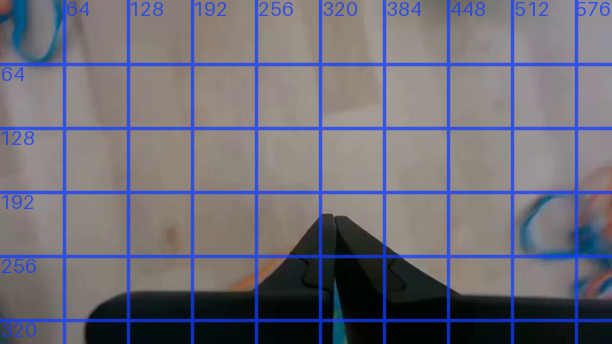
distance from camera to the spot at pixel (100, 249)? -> 18.5 centimetres
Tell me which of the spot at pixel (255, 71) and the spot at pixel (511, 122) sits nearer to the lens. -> the spot at pixel (255, 71)
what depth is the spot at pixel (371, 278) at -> 6.4 centimetres
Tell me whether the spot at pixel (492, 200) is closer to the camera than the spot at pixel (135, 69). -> nope
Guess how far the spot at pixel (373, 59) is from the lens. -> 23.1 centimetres
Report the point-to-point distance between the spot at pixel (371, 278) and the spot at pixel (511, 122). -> 25.2 centimetres
